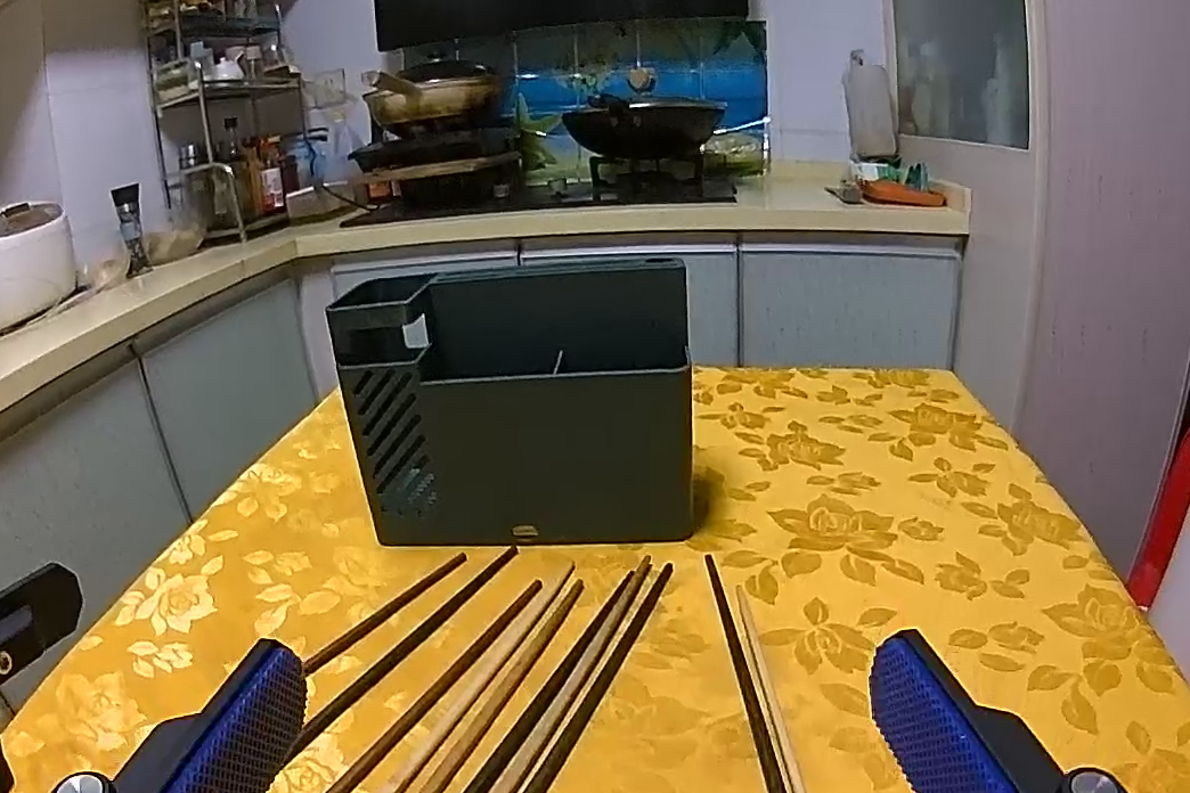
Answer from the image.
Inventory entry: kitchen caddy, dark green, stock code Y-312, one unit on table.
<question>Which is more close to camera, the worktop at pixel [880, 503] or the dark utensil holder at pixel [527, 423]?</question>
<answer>the dark utensil holder</answer>
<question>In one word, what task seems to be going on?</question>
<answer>Tidying</answer>
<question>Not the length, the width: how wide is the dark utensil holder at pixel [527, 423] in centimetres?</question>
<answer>20.1 cm</answer>
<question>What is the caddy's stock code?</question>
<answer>The caddy's stock code is Y-312.</answer>
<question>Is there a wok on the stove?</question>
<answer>Yes, there is.</answer>
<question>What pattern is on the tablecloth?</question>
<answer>The tablecloth has a pattern of flowers and leaves.</answer>
